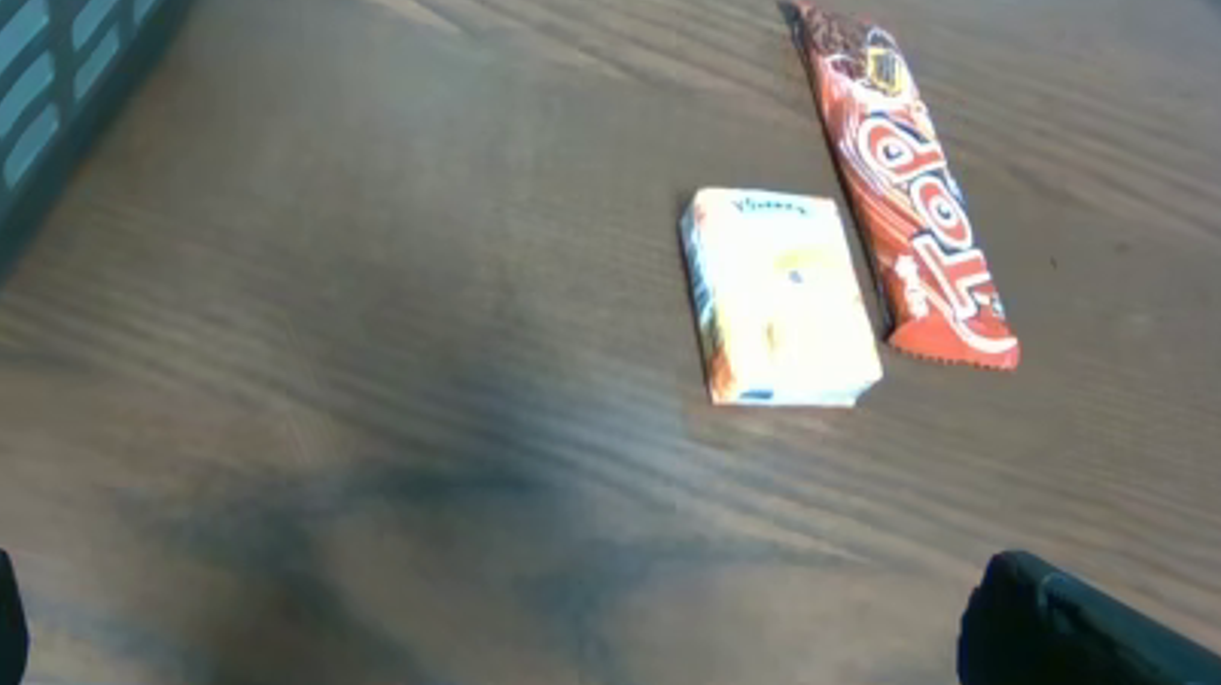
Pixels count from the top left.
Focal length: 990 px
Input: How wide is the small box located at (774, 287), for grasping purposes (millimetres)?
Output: About 58 millimeters across.
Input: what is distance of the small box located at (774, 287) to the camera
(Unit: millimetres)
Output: Close to 335 millimeters.
